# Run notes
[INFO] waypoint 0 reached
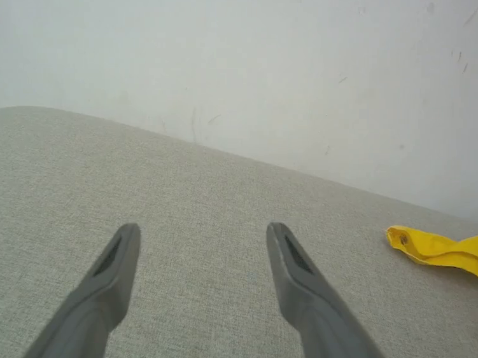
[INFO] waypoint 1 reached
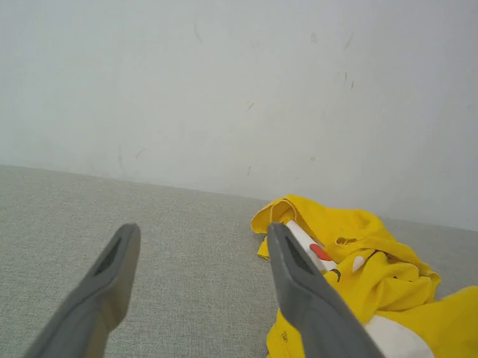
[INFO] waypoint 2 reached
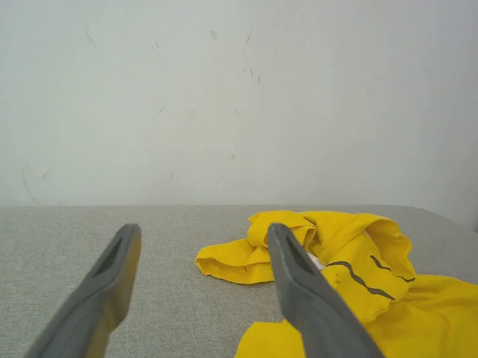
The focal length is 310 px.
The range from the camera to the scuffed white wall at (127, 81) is 509 millimetres.
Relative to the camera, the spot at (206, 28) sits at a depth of 518 millimetres.
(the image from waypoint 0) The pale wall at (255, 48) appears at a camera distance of 526 millimetres.
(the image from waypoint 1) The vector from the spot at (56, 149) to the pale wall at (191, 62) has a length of 308 millimetres.
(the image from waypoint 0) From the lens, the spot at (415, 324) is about 245 millimetres away.
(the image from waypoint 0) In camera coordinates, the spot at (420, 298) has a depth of 273 millimetres.
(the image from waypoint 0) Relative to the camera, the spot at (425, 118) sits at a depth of 560 millimetres.
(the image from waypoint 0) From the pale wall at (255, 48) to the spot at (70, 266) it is 446 millimetres.
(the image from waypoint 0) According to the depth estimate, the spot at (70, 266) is 206 millimetres from the camera.
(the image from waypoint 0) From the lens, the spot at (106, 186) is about 291 millimetres away.
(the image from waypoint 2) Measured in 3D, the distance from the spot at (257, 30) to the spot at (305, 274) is 545 millimetres.
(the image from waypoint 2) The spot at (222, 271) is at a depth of 310 millimetres.
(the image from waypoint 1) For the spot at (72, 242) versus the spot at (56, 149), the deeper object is the spot at (56, 149).
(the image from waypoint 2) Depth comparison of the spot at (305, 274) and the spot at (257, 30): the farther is the spot at (257, 30).
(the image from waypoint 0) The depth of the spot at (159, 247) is 241 millimetres.
